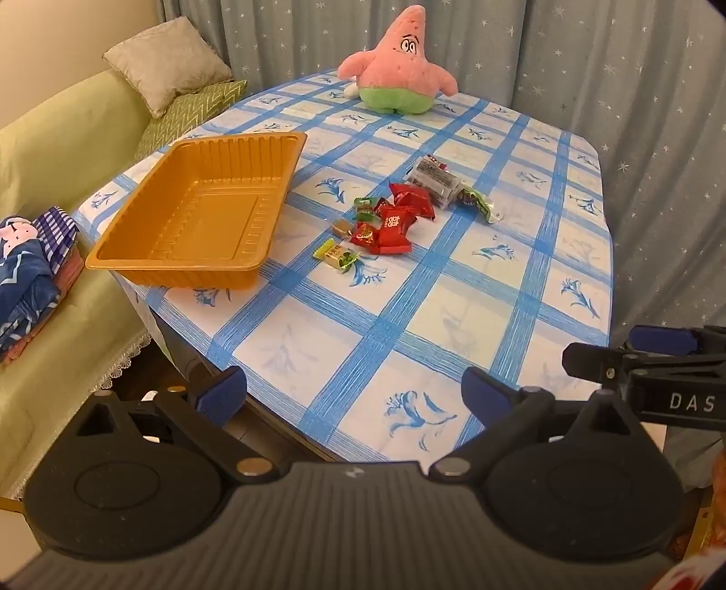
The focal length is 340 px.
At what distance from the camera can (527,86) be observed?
725mm

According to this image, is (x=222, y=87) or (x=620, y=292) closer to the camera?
(x=620, y=292)

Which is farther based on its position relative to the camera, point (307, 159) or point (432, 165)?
point (307, 159)

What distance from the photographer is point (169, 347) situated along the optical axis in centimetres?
70.5

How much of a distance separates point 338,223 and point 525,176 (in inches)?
13.66

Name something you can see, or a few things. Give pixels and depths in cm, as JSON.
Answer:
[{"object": "bench", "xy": [454, 327], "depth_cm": 31.4}, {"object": "orange tray", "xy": [200, 213], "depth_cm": 42.1}]

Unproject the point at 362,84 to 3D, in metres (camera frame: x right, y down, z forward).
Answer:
(0.017, -0.408, 0.594)

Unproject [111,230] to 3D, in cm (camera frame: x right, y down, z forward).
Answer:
(-27.6, -6.5, 31.0)

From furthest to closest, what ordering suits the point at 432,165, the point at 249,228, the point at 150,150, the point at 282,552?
the point at 150,150, the point at 432,165, the point at 249,228, the point at 282,552

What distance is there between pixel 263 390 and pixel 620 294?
120.8 centimetres

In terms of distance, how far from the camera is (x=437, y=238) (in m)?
0.395

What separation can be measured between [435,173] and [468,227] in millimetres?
88

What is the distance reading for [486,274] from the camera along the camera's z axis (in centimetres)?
35.9

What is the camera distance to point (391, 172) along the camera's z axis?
1.613 ft

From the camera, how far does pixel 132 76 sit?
2.964 ft

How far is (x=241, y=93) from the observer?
106.4cm

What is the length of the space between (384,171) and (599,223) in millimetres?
359

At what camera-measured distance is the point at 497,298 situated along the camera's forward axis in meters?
0.336
